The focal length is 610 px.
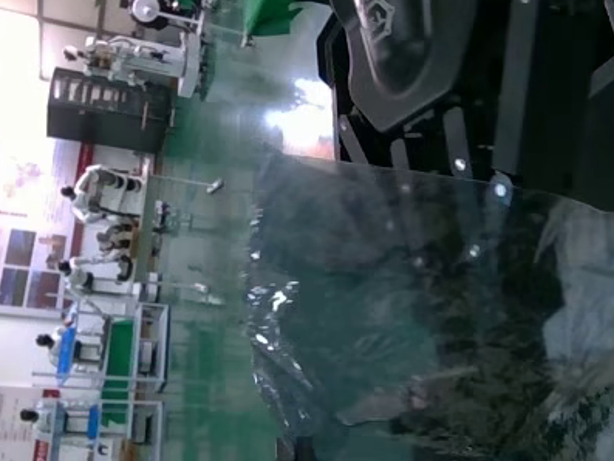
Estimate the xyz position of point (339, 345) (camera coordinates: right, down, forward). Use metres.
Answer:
(0.009, 0.032, 0.169)

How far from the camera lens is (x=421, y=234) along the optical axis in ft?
0.580

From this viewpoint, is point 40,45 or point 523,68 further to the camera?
point 40,45

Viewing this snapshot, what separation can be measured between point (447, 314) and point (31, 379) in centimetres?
712.2

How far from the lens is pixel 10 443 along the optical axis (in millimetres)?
6138

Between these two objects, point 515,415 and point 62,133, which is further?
point 62,133

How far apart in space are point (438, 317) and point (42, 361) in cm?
710.1

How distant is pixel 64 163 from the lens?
729.8 centimetres

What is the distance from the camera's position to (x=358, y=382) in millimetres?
168

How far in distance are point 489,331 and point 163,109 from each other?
7.298 m

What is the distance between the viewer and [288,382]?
6.55 inches

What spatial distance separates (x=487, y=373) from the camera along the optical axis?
6.78 inches

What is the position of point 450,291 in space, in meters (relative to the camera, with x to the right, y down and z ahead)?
(0.041, 0.017, 0.176)

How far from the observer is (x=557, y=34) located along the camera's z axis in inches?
7.13

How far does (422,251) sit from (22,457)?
23.154 feet

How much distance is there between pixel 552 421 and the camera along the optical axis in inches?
6.82

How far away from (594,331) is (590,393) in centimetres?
1.8

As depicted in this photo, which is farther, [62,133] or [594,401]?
[62,133]

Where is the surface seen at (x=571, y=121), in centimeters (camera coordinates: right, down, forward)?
(8.0, -3.3, 18.8)

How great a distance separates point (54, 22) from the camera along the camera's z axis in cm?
747.4
